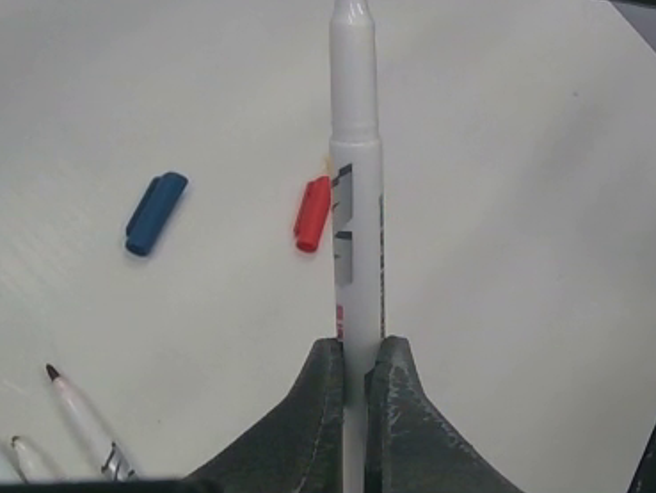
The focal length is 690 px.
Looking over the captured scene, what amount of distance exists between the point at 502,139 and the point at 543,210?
5.4cm

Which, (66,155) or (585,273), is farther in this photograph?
(585,273)

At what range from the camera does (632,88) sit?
0.539 metres

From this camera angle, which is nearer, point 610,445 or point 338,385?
point 338,385

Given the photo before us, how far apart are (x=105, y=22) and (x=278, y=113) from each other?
95 mm

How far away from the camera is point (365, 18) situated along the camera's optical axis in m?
0.120

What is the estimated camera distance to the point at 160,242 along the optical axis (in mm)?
319

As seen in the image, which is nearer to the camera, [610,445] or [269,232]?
[269,232]

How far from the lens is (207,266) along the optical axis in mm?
323

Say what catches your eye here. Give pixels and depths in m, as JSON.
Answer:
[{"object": "white pen", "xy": [356, 161], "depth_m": 0.127}, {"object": "blue cap", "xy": [155, 212], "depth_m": 0.316}]

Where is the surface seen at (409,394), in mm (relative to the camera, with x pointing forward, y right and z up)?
(111, 13, -24)

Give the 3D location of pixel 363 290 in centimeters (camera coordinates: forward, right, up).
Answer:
(13.3, 0.7, -0.8)

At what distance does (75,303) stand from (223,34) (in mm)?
171

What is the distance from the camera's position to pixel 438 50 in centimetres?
45.4

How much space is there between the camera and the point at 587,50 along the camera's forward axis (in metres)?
0.533

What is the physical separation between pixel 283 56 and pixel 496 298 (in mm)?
183

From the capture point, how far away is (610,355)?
1.336 ft

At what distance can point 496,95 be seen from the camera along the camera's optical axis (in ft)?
1.513
